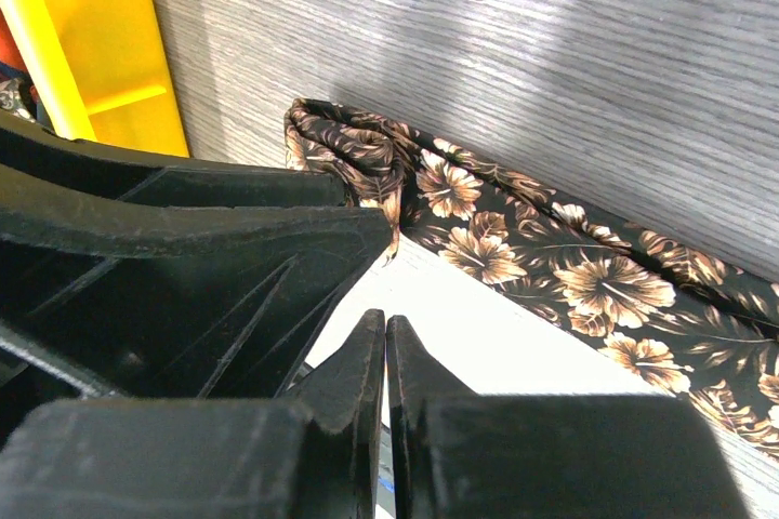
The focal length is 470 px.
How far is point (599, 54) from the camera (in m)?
0.11
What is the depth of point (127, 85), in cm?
21.8
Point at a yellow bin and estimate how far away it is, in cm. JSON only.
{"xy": [88, 40], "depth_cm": 19.6}
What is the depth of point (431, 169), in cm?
15.5
